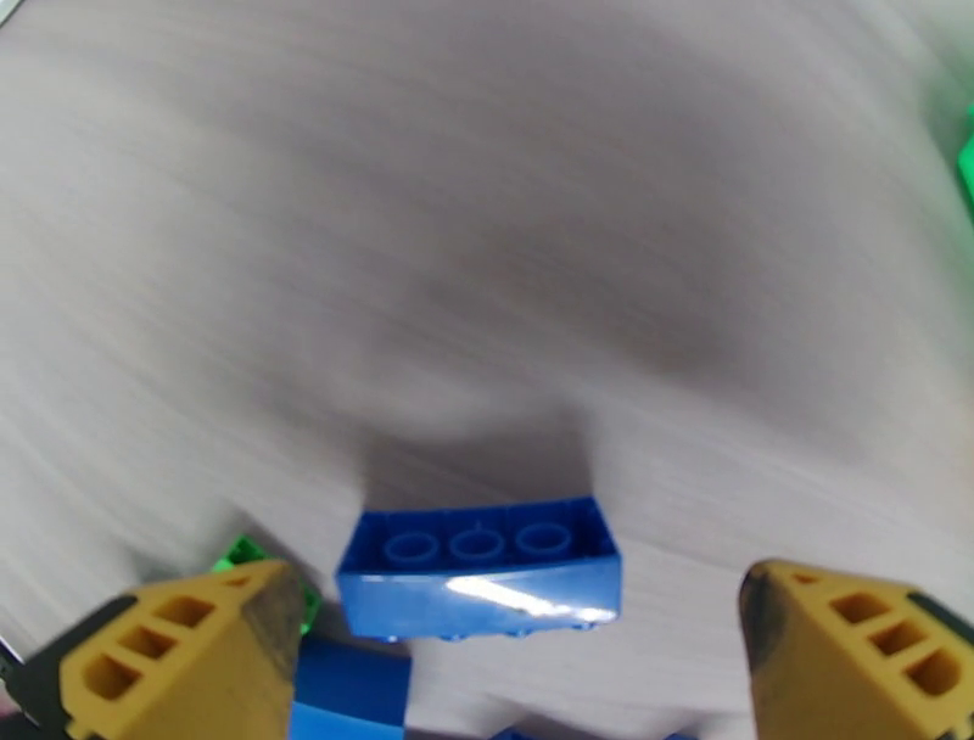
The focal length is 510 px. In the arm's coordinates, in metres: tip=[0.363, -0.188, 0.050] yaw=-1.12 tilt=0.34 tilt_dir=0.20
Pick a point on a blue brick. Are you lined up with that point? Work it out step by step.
Blue brick: pixel (481, 584)
Where the gripper would land: (517, 579)
Gap right in the image ≈ -0.008 m
Gap up in the image ≈ -0.001 m
Image right, in the arm's axes = (cos(yaw), sin(yaw)) = (cos(-1.12), sin(-1.12)) = (0.436, -0.900)
Image up, in the arm's axes = (-sin(yaw), cos(yaw)) = (0.900, 0.436)
Move = gap right × image right + gap up × image up = -0.008 × (0.436, -0.900) + (-0.001) × (0.900, 0.436) = (-0.004, 0.007) m
Target = tip + move = (0.363, -0.188) + (-0.004, 0.007) = (0.359, -0.181) m
Distance to move = √((-0.004)² + 0.007²) = 0.008 m
Lined up (within 0.02 m)? 0.008 < 0.02, so yes
